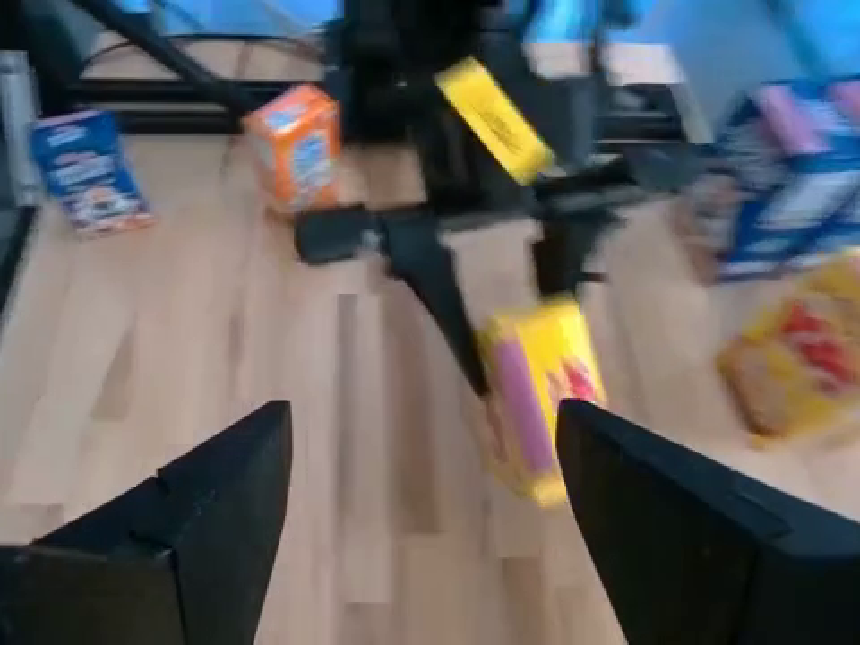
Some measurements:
Input: Suppose the photo fades out column by column, beginning on the right. Is the yellow box at <828, 366> gone before the middle of the picture?
Output: Yes
Input: Should the camera pan right to bring the blue box at <792, 160> to the centre of the shot?
Output: Yes
